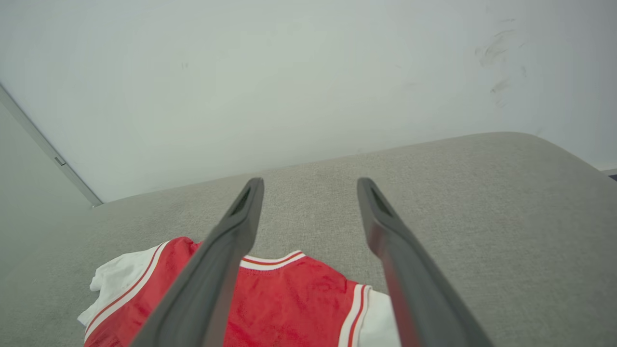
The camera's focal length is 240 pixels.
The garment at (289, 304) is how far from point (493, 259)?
21.3 cm
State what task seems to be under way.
The gripper seems to be getting ready to handle or fold a piece of clothing.
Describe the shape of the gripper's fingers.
They are long and narrow, tapering toward the tips.
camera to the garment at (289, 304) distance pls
23.3 cm
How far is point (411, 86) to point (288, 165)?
40.6 cm
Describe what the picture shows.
Two dark gripper fingers reach over a red and white garment lying on a grey surface, with a pale wall behind it.
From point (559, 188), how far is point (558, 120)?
46.4 cm
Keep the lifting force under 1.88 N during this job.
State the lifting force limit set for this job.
1.88 N
